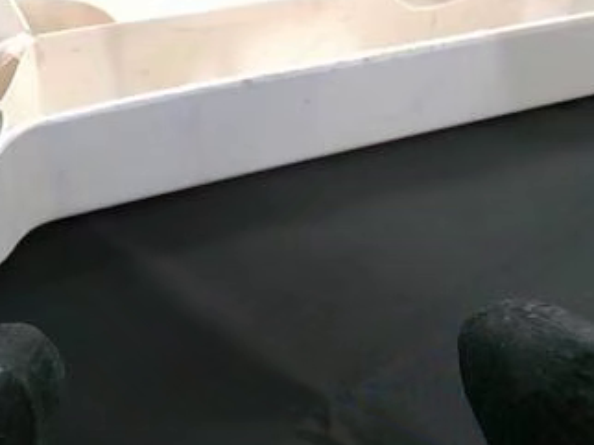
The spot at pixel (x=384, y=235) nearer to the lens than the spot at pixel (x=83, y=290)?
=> Nope
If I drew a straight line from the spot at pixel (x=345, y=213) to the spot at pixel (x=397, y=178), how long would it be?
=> That's roughly 1.2 in.
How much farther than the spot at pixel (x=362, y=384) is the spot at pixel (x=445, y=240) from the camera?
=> 2.1 in more distance.
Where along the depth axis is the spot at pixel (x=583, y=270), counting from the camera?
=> It's about 9.9 in away.
